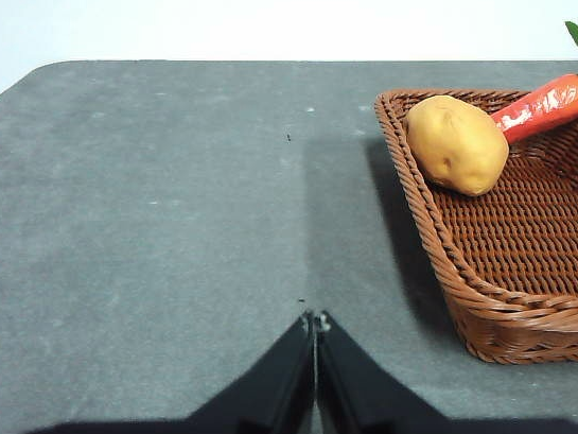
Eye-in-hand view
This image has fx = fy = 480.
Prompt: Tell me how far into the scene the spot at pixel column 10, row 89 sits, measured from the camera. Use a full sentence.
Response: The distance from the camera to the spot at pixel column 10, row 89 comes out to 61.2 cm.

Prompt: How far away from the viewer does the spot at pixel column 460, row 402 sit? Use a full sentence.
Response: Judging by eye, the spot at pixel column 460, row 402 is 23.3 cm from the camera.

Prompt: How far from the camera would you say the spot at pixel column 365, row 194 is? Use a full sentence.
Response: The spot at pixel column 365, row 194 lies at roughly 39.9 cm from the camera.

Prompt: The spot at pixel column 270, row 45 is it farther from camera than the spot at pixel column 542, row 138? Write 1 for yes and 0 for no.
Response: 1

